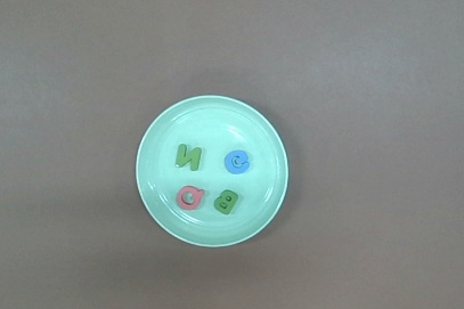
Considering only width, is the green plate at (211, 156) narrow enough to pass between fingers opened to 8.7 cm? no
What camera-frame translation would place the green plate at (211, 156) exactly where the green letter at (186, 157) is (left/right, up/down, forward/back)? A rough figure will do. left: 3 cm; down: 0 cm; back: 0 cm
